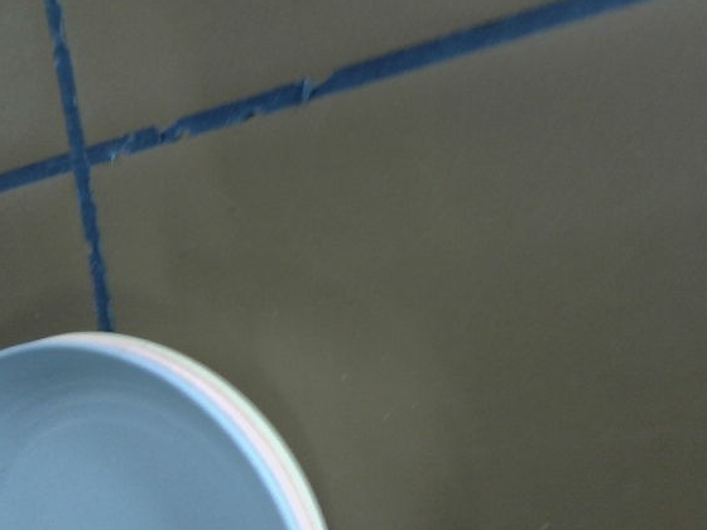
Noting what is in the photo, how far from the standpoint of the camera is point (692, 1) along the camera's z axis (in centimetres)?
20.8

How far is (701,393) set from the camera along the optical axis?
212 mm

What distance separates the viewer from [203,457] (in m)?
0.262

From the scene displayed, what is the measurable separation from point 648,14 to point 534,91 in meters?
0.047

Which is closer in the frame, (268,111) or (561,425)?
(561,425)

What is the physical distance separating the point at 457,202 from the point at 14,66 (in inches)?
9.50

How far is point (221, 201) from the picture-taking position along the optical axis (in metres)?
0.268

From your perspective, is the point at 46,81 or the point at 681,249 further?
the point at 46,81

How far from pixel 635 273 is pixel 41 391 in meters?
0.267

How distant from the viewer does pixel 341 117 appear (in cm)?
24.9

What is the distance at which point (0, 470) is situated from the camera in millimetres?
294

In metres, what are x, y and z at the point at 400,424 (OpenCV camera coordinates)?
(0.020, 0.067, 0.245)

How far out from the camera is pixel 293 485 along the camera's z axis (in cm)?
22.3

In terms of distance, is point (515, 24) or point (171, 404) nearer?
point (515, 24)

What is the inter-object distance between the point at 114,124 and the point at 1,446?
17.0 cm

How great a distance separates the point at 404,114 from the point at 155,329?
0.504 ft

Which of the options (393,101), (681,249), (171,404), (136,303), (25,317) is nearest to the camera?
(681,249)

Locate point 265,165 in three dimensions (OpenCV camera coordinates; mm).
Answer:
(-39, -44, 260)

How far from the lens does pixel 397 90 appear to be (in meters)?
0.242

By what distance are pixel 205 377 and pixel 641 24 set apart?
8.56 inches

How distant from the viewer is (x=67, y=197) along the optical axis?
0.295m

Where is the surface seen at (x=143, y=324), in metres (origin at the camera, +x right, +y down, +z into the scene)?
(-0.101, 0.029, 0.282)

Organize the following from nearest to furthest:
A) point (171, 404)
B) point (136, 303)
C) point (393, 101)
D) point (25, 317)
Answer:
1. point (393, 101)
2. point (171, 404)
3. point (136, 303)
4. point (25, 317)
